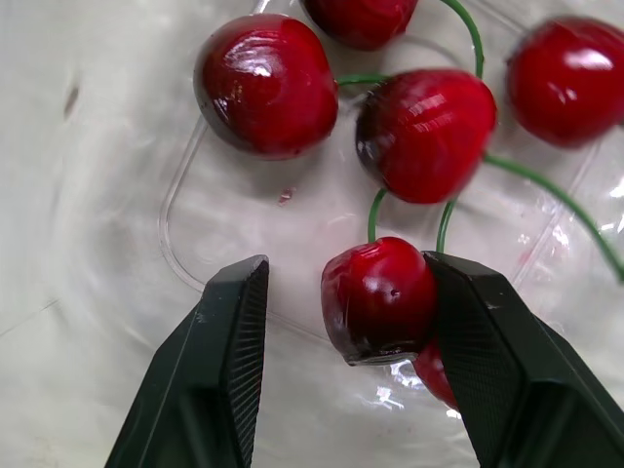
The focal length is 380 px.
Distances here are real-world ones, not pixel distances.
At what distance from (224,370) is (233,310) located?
14mm

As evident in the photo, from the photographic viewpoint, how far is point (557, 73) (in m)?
0.084

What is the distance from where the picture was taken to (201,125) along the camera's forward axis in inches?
3.96

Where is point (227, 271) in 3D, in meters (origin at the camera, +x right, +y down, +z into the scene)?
(-0.022, 0.009, 0.098)

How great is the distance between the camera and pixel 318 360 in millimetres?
114

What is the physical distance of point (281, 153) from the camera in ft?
0.282

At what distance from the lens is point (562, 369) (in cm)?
6.2

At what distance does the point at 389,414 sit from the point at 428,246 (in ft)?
0.178

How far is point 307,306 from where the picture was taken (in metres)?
0.111

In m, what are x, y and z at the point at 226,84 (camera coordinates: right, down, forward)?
(-0.018, -0.031, 0.077)

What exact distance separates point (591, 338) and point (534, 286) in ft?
0.073

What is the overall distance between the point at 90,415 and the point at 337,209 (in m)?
0.097

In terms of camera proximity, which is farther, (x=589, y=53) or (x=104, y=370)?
(x=104, y=370)

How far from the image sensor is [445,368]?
0.300 ft

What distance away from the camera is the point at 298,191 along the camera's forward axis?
0.347 feet

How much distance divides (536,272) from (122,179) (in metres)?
0.121

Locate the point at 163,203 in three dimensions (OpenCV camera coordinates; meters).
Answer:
(-0.041, -0.009, 0.103)

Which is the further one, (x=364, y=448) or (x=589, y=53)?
(x=364, y=448)

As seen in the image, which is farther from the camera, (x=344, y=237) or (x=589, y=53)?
(x=344, y=237)

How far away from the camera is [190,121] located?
100 mm

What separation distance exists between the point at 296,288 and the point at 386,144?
0.160 feet
